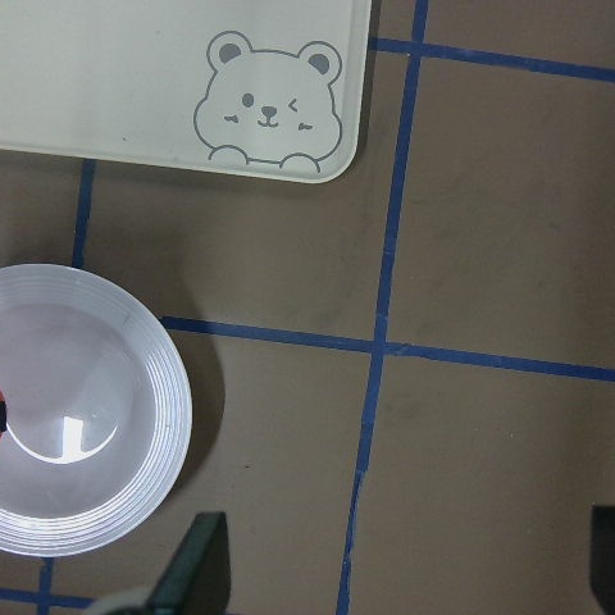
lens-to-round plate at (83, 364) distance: 473 millimeters
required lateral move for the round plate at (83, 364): left
